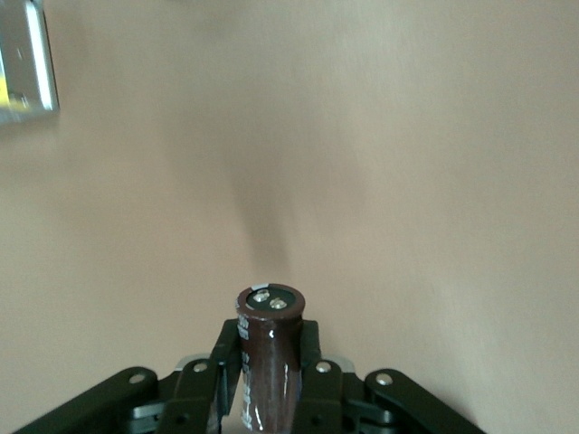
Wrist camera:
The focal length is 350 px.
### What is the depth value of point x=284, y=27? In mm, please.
Roughly 250mm.

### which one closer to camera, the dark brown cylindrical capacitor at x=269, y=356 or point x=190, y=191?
The dark brown cylindrical capacitor at x=269, y=356.

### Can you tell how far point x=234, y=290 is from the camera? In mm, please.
Roughly 276mm.

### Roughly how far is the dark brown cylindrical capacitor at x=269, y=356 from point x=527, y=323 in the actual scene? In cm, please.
Roughly 19cm.

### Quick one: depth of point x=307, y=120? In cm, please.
Roughly 25cm.

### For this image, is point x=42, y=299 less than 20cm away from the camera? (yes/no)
No.

